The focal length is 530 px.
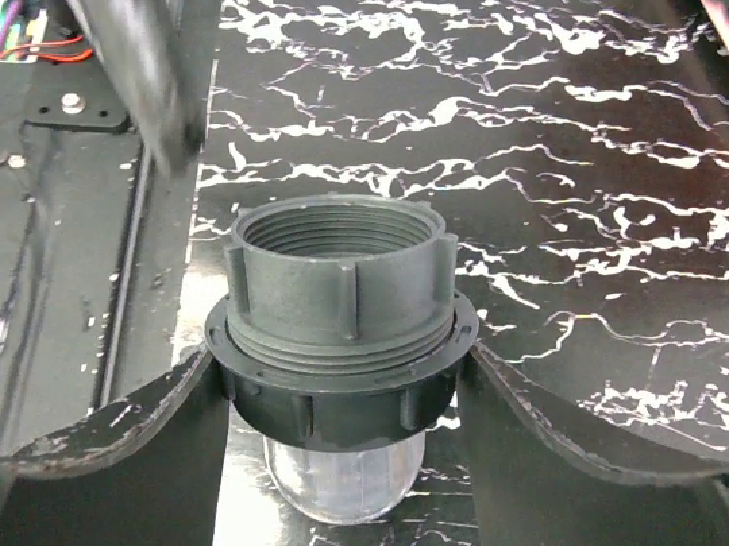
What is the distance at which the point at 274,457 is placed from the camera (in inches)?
5.27

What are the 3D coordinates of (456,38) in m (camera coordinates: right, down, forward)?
(0.074, -0.188, 0.424)

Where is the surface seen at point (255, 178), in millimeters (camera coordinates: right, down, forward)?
(-75, -66, 367)

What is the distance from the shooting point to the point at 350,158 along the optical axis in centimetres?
37.9

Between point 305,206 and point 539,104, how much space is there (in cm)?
32.5

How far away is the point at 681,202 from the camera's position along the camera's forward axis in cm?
39.5

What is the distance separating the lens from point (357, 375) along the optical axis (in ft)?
0.36

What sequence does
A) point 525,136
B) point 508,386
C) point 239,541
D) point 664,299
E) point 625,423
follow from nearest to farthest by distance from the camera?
point 508,386 < point 239,541 < point 625,423 < point 664,299 < point 525,136

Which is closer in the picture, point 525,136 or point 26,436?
point 26,436

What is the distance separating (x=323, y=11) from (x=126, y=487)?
1.377 ft

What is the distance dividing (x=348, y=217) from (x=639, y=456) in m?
0.10

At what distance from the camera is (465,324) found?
12.8cm

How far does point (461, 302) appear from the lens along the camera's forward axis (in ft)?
0.45

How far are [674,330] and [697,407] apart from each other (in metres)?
0.05

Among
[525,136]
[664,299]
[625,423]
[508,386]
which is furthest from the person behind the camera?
[525,136]

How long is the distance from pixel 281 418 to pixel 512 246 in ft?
0.94

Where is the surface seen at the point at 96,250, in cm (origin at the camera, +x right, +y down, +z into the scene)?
(-17.3, -1.5, 33.7)

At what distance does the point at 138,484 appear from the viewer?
7.9cm

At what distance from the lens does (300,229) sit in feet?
0.48

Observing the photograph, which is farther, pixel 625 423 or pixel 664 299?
pixel 664 299

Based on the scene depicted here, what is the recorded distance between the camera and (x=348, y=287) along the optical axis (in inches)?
4.08

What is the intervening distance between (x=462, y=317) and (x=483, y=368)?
1.5 centimetres

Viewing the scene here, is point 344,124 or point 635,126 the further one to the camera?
point 635,126
